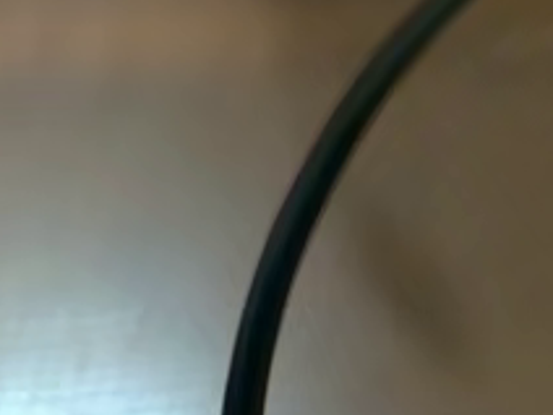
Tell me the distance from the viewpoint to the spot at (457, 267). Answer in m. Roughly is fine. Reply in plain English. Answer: From the lens, the spot at (457, 267) is about 0.22 meters away.
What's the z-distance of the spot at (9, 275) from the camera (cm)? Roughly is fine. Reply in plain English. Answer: The depth of the spot at (9, 275) is 21 centimeters.
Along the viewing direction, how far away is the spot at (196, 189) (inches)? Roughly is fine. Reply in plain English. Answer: The spot at (196, 189) is at a depth of 8 inches.
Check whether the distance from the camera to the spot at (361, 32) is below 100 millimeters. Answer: Nope.
